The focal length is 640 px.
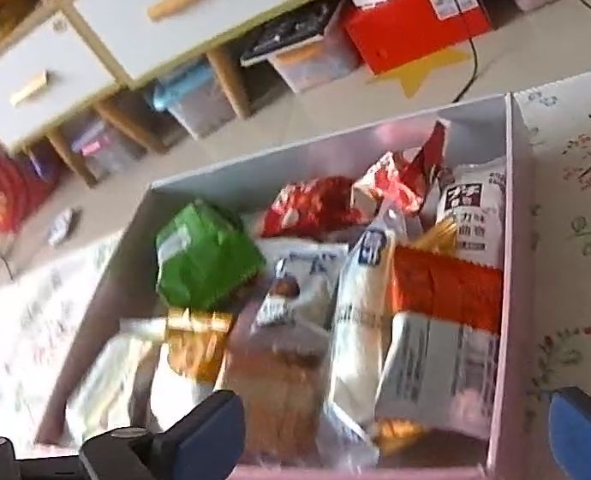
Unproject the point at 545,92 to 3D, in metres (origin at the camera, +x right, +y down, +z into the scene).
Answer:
(0.144, -0.088, 0.348)

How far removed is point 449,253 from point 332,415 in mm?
82

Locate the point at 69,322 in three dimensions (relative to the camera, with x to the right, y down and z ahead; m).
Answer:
(-0.170, 0.060, 0.454)

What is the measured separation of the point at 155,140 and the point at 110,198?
15.7 centimetres

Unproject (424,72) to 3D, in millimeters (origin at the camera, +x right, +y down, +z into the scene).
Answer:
(206, -276, 1008)

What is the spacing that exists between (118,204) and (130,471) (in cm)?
126.9

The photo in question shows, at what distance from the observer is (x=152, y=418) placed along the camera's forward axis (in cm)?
29.3

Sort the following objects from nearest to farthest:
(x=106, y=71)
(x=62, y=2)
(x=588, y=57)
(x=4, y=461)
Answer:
(x=4, y=461), (x=588, y=57), (x=62, y=2), (x=106, y=71)

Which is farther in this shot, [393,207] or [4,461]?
[393,207]

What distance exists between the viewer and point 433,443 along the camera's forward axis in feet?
0.70

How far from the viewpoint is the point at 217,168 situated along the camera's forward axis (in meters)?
0.39

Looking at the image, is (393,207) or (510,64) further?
(510,64)

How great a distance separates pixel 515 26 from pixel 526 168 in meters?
0.78

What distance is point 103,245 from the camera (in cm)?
49.6

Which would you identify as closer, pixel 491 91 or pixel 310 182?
pixel 310 182

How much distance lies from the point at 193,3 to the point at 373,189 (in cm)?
81.7

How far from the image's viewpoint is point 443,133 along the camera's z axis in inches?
12.24

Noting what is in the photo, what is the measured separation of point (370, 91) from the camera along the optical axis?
105.5 cm

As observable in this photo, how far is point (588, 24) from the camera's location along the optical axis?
866mm

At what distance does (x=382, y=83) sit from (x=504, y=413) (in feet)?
2.99

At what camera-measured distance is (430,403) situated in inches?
8.27

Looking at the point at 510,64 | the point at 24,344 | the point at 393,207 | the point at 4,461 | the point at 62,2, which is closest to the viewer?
the point at 4,461

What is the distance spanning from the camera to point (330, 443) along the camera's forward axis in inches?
9.21
